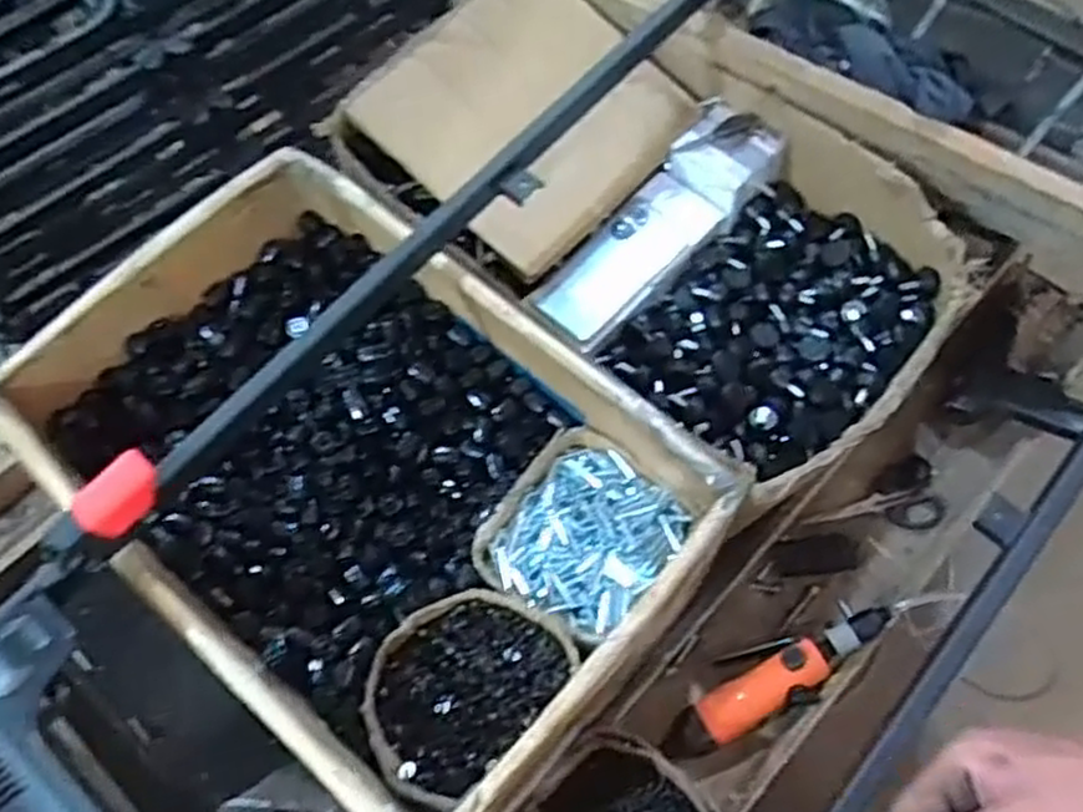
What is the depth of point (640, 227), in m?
0.855
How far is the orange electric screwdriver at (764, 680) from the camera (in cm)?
76.7
